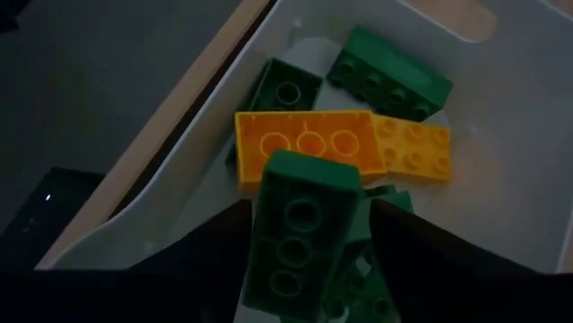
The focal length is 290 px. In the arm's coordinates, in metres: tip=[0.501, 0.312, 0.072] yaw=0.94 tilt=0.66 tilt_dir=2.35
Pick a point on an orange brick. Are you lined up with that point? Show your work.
Orange brick: pixel (303, 144)
Going straight down, the gripper lands at: (315, 214)
Offset right in the image ≈ -0.002 m
Offset up in the image ≈ 0.030 m
Image right, in the arm's axes = (cos(yaw), sin(yaw)) = (cos(0.94), sin(0.94)) = (0.590, 0.808)
Image up, in the arm's axes = (-sin(yaw), cos(yaw)) = (-0.808, 0.590)
Move = offset right × image right + offset up × image up = -0.002 × (0.590, 0.808) + 0.030 × (-0.808, 0.590) = (-0.025, 0.016) m
Target = tip + move = (0.501, 0.312) + (-0.025, 0.016) = (0.476, 0.328) m
Length of the move = √((-0.025)² + 0.016²) = 0.030 m
Lined up (within 0.02 m)? 0.030 ≥ 0.02, so no
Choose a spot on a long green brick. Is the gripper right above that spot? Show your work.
Long green brick: pixel (300, 235)
Going straight down, the gripper lands at: (315, 214)
Offset right in the image ≈ -0.009 m
Offset up in the image ≈ -0.009 m
Image right, in the arm's axes = (cos(yaw), sin(yaw)) = (cos(0.94), sin(0.94)) = (0.590, 0.808)
Image up, in the arm's axes = (-sin(yaw), cos(yaw)) = (-0.808, 0.590)
Move = offset right × image right + offset up × image up = -0.009 × (0.590, 0.808) + (-0.009) × (-0.808, 0.590) = (0.002, -0.013) m
Target = tip + move = (0.501, 0.312) + (0.002, -0.013) = (0.503, 0.299) m
Length of the move = √(0.002² + (-0.013)²) = 0.013 m
Lined up (within 0.02 m)? 0.013 < 0.02, so yes
